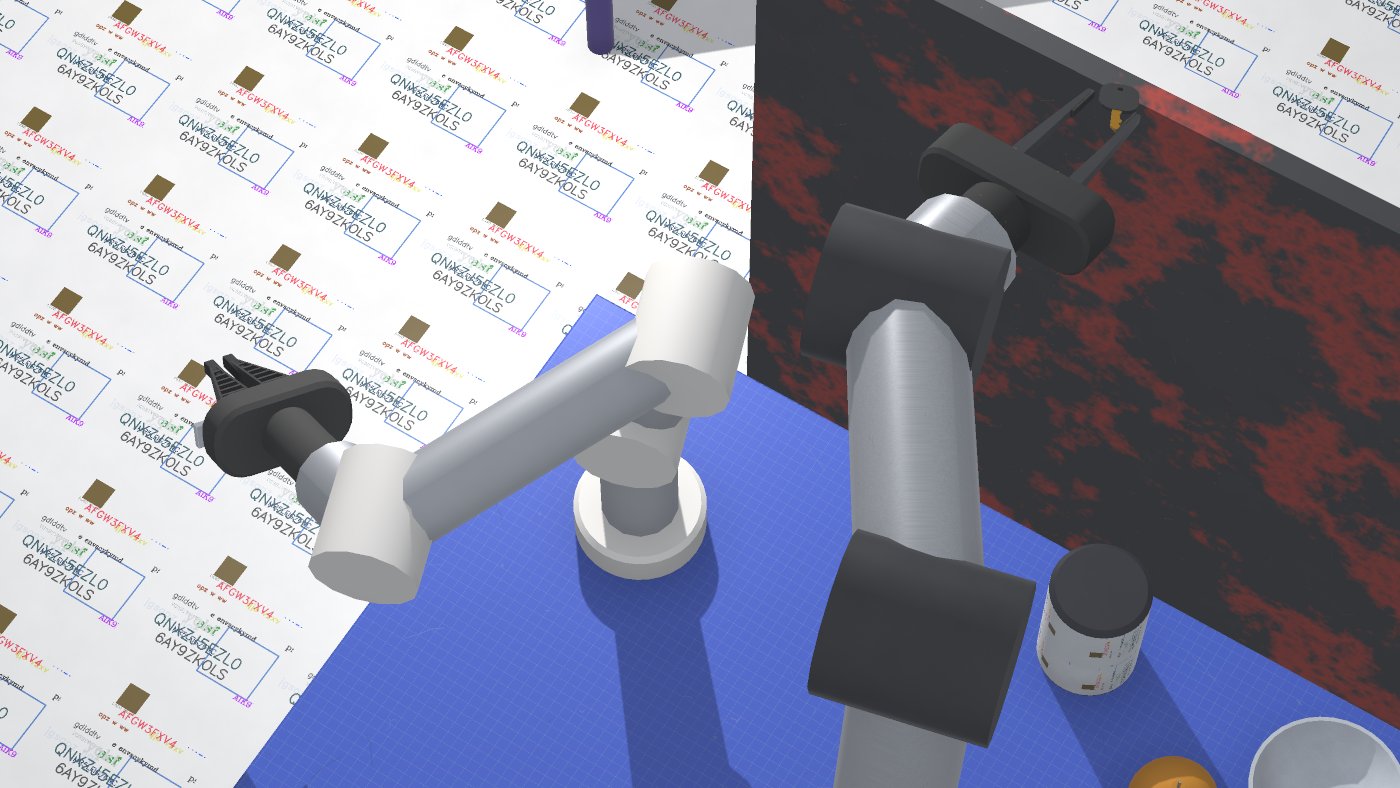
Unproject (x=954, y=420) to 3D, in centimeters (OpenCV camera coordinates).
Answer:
(15.4, 1.6, 207.7)

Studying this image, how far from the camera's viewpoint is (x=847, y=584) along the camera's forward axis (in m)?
1.974

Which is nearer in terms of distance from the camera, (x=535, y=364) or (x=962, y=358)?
(x=962, y=358)

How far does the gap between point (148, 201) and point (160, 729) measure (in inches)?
22.90

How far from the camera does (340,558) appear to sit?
2.264m

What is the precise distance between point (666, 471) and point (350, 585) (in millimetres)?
247

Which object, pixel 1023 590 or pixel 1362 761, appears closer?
pixel 1023 590

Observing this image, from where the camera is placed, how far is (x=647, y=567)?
2533 millimetres

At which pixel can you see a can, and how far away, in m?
[1094, 619], 2.420 m

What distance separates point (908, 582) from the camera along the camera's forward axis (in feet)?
6.477

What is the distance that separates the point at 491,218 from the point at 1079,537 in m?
0.723

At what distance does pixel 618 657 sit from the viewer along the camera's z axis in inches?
99.43

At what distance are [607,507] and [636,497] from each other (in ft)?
0.155

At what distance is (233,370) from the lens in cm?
248.6

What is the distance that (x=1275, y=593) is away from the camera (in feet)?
9.854

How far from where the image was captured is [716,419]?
262.0 cm

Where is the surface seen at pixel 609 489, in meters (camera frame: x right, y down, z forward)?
(-0.066, 0.069, 2.487)

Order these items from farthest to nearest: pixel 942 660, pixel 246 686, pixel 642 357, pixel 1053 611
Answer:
pixel 246 686, pixel 1053 611, pixel 642 357, pixel 942 660
